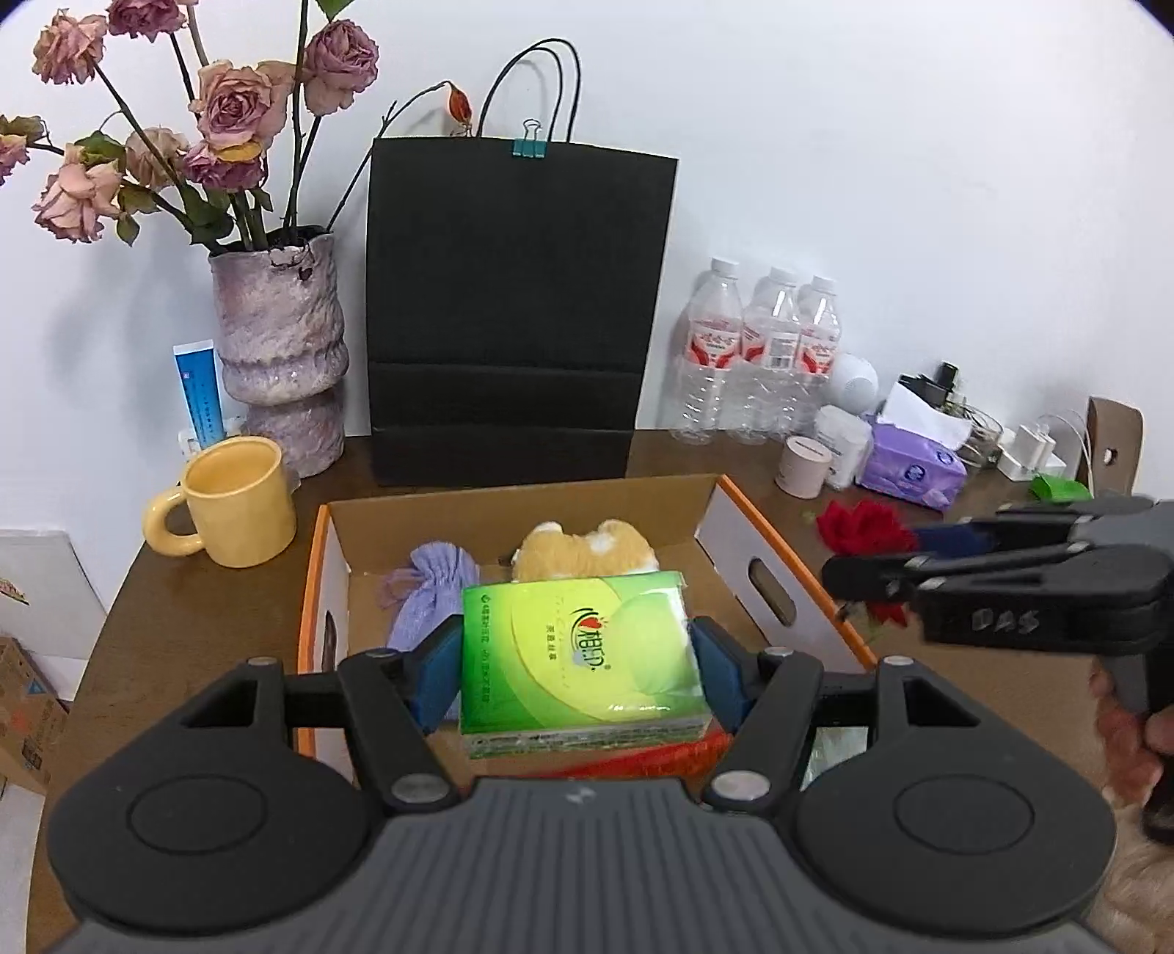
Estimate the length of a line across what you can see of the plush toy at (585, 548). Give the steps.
Physical size ≈ 9.6 cm
Edges: (515, 554), (648, 544)
Apparent size = √((648 - 515)² + (554 - 544)²) = 133 px
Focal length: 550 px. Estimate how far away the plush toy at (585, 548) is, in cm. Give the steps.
Distance = focal length × physical size / apparent size = 550 × 9.6 / 133 = 39.7 cm
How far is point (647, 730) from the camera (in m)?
0.129
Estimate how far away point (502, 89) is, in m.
0.430
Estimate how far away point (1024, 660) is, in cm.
39.1
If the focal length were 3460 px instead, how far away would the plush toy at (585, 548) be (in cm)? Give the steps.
Distance = focal length × physical size / apparent size = 3460 × 9.6 / 133 = 249.7 cm
